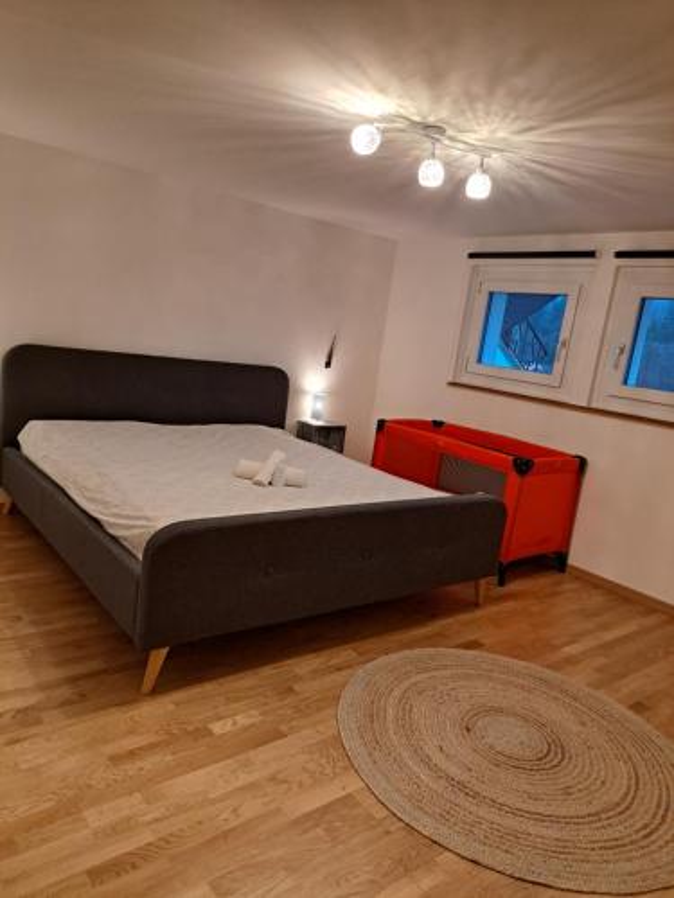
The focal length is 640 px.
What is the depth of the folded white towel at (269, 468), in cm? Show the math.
Opposite edges: (281, 450), (260, 486)
Real size ~ 20.0 cm
Size in pixels = sqrt((281 - 260)**2 + (486 - 450)**2) = 42 px
Depth = focal length * real size / size in pixels = 640 * 20.0 / 42 = 304.8 cm
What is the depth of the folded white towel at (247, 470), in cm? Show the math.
Opposite edges: (233, 470), (259, 470)
Real size ~ 12.9 cm
Size in pixels = 259 - 233 = 26 px
Depth = focal length * real size / size in pixels = 640 * 12.9 / 26 = 317.5 cm
